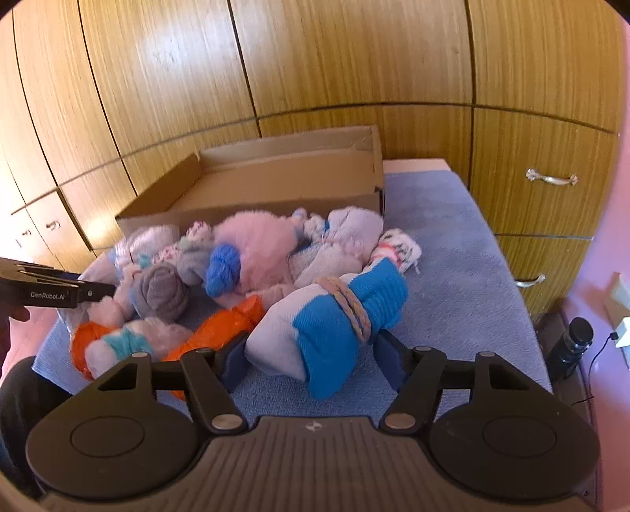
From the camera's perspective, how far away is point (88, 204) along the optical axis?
1.820ft

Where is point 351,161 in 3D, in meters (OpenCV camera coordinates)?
(0.059, -0.138, 0.361)

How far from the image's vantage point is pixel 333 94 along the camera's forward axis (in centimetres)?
34.2

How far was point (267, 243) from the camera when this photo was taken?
6.75 inches

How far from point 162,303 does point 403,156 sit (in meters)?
0.364

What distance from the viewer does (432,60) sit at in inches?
10.87

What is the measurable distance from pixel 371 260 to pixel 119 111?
1.742 feet

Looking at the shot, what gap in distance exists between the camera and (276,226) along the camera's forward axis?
0.178 meters

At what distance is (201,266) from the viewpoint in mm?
172

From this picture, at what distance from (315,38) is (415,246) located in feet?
1.020

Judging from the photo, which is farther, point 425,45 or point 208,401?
point 425,45

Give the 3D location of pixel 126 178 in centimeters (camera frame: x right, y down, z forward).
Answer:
(-37.5, -18.1, 48.8)

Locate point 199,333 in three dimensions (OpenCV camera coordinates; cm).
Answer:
(-6.0, 3.7, 14.8)

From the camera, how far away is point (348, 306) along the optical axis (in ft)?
0.362

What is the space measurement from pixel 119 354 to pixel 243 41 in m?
0.402

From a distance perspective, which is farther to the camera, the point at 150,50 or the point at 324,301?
the point at 150,50

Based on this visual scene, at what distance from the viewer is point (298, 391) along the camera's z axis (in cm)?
14.3

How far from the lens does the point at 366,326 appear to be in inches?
4.33

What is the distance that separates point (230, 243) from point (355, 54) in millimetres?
311

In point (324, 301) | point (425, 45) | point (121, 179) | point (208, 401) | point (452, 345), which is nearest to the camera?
point (208, 401)

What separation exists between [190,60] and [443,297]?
0.454 m

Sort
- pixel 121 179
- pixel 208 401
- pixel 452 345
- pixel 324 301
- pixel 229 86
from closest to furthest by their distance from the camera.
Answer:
pixel 208 401
pixel 324 301
pixel 452 345
pixel 229 86
pixel 121 179

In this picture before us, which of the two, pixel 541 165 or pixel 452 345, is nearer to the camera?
pixel 452 345
